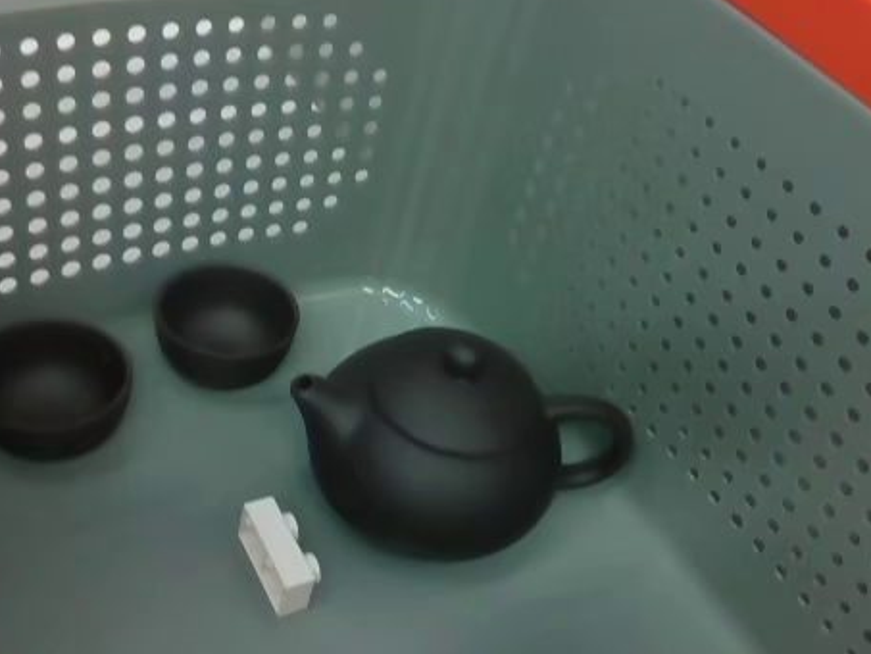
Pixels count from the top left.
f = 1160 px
depth from camera for the small white block
Options: 7 in | 14 in
14 in
If you stretched a string from the small white block @ (281, 558) straight to the dark teapot @ (441, 468), how long would it be?
Options: 2 in | 1 in
2 in
At what distance from the camera does the dark teapot appear?
Options: 3 in | 14 in | 29 in | 7 in
14 in
